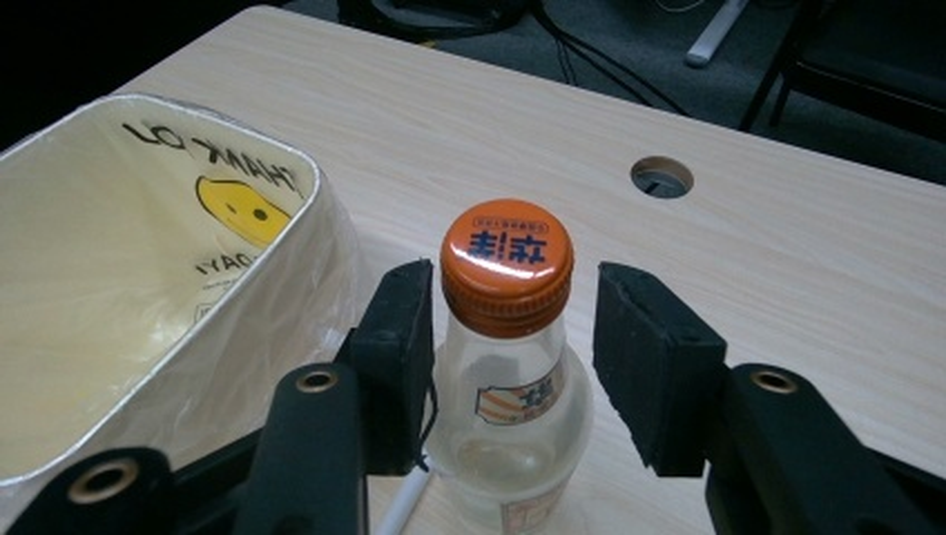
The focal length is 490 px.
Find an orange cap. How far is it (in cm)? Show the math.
Location: (507, 259)
Endpoints: (506, 199), (506, 337)
Size in the image = 337 − 199 = 138 px
Physical size ≈ 2.7 cm
Depth = focal length × physical size ÷ size in the image = 490 × 2.7 ÷ 138 = 9.6 cm
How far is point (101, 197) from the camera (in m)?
0.267
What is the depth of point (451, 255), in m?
0.089
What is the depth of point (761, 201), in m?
0.373
